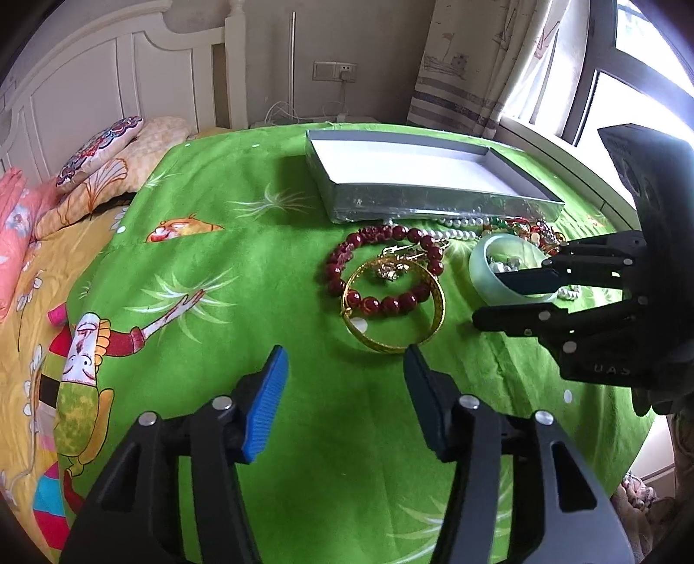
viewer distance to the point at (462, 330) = 0.156 m
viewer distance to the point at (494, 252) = 0.190 m
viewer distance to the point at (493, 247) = 0.188 m
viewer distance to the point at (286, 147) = 0.317 m
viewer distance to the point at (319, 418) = 0.117 m
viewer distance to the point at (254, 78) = 0.745 m
